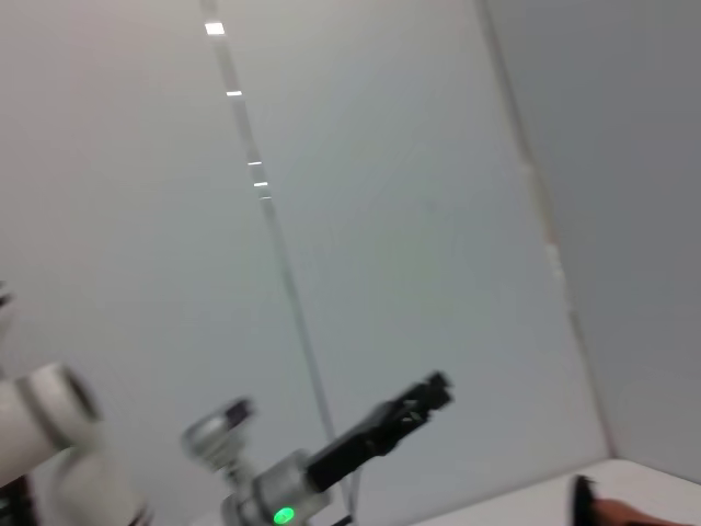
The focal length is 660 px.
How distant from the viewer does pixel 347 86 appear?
0.96 metres

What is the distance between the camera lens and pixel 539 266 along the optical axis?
3.266ft

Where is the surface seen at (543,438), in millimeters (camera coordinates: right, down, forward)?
(273, 256, 980)

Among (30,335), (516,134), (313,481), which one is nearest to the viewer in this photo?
(313,481)

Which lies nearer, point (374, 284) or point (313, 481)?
point (313, 481)

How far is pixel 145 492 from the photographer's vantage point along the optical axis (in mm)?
887

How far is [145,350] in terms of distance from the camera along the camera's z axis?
894 mm

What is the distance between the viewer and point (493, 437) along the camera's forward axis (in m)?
0.97

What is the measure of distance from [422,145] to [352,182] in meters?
0.12

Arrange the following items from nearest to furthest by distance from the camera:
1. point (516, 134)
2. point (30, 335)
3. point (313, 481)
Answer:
point (313, 481) → point (30, 335) → point (516, 134)

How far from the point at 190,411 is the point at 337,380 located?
0.671 ft

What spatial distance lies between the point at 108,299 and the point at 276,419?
0.909 ft

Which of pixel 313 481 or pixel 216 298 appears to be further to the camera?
pixel 216 298

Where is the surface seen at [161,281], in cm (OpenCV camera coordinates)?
(-26.6, 2.2, 90.1)

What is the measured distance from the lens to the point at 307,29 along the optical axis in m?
0.95

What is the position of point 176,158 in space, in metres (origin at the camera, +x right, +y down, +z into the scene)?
(-0.248, -0.146, 0.912)

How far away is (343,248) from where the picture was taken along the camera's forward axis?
0.95m

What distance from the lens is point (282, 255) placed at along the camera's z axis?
0.93 m

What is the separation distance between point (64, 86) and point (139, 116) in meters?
0.10

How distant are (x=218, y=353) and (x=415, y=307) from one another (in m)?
0.28

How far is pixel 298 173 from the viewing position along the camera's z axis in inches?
37.00

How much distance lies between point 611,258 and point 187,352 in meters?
0.58

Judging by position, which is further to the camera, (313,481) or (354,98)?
(354,98)
